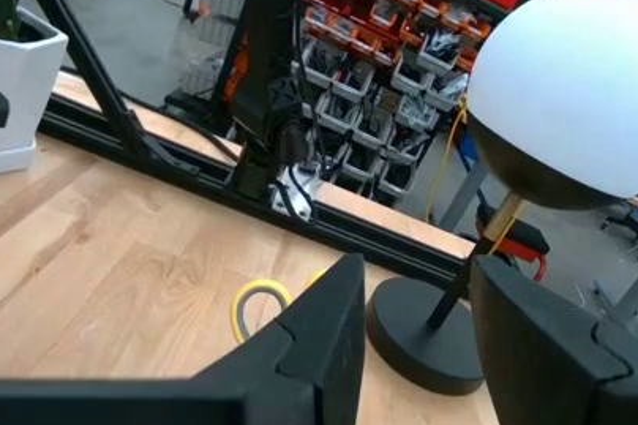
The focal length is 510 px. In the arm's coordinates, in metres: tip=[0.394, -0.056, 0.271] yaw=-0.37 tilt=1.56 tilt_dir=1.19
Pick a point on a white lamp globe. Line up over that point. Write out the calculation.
White lamp globe: at (586, 84)
Where the gripper would land: below the picture
Offset right in the picture ≈ 0.152 m
Offset up in the picture ≈ 0.305 m
Picture right, in the arm's axes = (cos(yaw), sin(yaw)) = (cos(-0.37), sin(-0.37)) = (0.932, -0.362)
Picture up, in the arm's axes = (-sin(yaw), cos(yaw)) = (0.362, 0.932)
Move = offset right * picture right + offset up * picture up = 0.152 * (0.932, -0.362) + 0.305 * (0.362, 0.932) = (0.252, 0.229) m
New position = tip + move = (0.394, -0.056) + (0.252, 0.229) = (0.646, 0.173) m
Distance to move = sqrt(0.252^2 + 0.229^2) = 0.341 m
Lined up already (within 0.02 m)? 0.341 >= 0.02, so no
